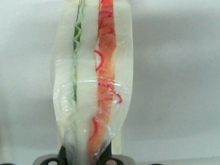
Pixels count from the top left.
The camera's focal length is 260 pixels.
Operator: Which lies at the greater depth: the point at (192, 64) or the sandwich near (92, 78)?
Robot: the point at (192, 64)
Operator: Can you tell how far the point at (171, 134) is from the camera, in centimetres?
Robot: 28.8 centimetres
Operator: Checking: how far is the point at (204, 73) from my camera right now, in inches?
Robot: 10.4 inches
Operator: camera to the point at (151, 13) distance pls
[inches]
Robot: 9.3 inches
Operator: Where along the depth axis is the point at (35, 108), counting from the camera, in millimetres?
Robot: 267 millimetres
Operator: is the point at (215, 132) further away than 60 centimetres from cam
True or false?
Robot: false
